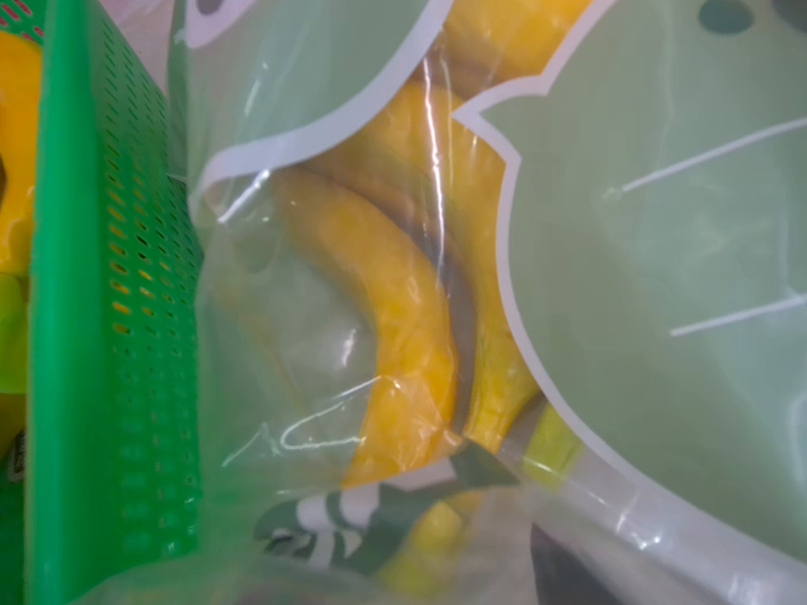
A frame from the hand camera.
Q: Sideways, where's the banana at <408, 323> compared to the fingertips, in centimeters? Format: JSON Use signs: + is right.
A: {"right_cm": -0.8}
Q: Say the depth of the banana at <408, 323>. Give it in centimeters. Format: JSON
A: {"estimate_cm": 11.7}
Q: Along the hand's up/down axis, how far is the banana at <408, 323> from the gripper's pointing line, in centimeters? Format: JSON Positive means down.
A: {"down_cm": -3.0}
